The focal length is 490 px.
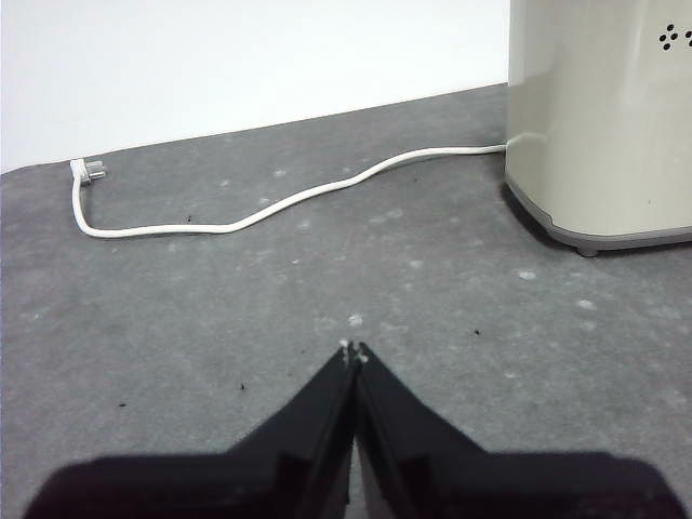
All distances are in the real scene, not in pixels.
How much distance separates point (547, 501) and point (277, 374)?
26.8cm

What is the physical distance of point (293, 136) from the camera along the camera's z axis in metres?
0.697

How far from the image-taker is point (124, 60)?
0.695 m

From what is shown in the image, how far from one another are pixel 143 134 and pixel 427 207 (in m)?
0.509

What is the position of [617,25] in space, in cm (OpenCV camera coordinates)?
(14.0, -12.5, 26.1)

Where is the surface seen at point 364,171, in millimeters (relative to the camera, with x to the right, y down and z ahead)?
(12, -97, 532)

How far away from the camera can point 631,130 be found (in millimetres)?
287

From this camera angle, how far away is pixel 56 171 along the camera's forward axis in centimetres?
72.2

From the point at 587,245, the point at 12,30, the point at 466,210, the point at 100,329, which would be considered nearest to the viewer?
the point at 587,245

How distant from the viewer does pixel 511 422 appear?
25.4cm

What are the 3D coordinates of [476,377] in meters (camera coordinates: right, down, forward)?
(0.070, 0.067, 0.282)

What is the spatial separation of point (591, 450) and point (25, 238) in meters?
0.573

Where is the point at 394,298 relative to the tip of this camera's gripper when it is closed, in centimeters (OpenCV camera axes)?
(2.9, 0.1, 22.1)

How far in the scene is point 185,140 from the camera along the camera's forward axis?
0.762m

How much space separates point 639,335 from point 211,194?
447 mm

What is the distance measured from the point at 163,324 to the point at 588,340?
0.956 feet

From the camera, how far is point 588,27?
271mm

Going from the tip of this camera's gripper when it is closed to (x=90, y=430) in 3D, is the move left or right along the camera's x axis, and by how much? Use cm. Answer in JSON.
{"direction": "left", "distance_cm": 15.6}

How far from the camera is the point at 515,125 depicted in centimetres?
39.6

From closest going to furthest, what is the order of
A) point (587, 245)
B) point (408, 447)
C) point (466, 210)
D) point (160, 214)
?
point (408, 447)
point (587, 245)
point (466, 210)
point (160, 214)

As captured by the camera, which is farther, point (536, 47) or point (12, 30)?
point (12, 30)

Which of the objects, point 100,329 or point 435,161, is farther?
point 435,161

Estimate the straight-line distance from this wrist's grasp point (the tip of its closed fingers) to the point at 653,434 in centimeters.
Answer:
18.6

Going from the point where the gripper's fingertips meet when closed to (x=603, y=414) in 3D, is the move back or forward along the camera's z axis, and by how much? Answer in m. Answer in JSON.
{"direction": "forward", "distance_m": 0.116}

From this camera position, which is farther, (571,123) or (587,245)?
(587,245)

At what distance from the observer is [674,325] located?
29.1cm

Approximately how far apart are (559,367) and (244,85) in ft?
2.038
